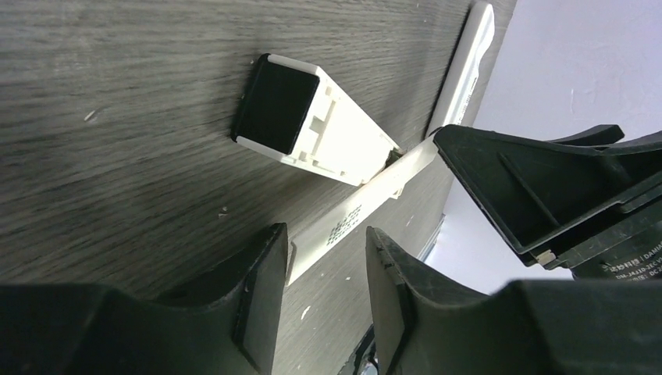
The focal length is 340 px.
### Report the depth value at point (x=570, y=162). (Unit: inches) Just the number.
7.1

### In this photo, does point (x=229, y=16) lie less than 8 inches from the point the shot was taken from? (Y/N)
Y

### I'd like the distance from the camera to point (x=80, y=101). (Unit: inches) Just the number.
2.7

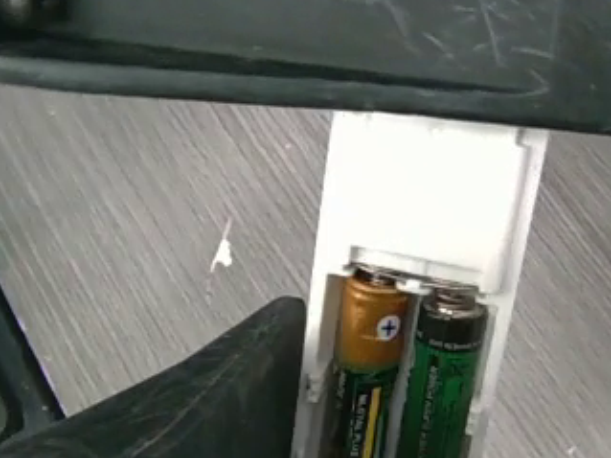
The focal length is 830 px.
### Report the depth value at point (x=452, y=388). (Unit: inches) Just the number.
4.6

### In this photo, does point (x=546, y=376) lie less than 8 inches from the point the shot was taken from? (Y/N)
N

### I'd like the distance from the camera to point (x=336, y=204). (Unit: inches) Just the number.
4.5

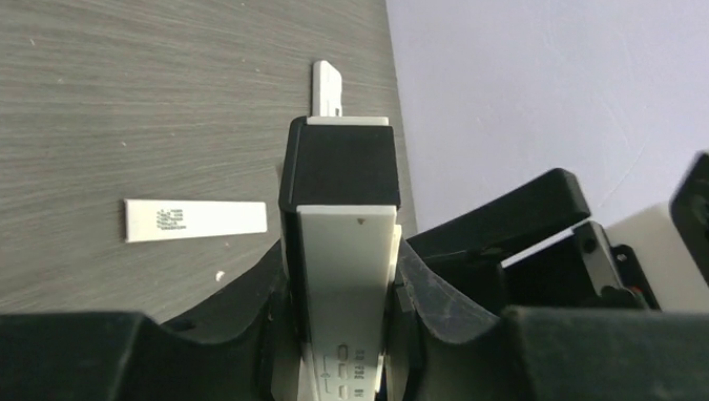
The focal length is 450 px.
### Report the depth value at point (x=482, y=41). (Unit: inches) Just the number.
30.3

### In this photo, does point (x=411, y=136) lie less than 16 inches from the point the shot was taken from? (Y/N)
N

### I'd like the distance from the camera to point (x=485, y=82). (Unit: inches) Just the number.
30.7

